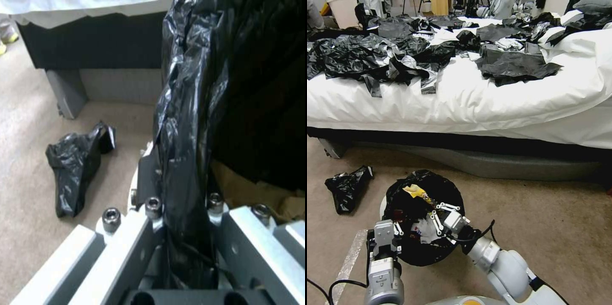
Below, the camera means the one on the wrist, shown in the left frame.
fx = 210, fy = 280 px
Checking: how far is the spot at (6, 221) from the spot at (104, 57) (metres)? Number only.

0.475

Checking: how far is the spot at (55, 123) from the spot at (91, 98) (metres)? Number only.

0.179

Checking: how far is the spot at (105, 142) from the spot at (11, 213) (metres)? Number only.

0.328

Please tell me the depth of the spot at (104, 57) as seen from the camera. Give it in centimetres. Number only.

63.0

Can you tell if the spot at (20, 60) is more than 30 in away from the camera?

Yes.

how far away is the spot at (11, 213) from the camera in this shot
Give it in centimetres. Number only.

60.7

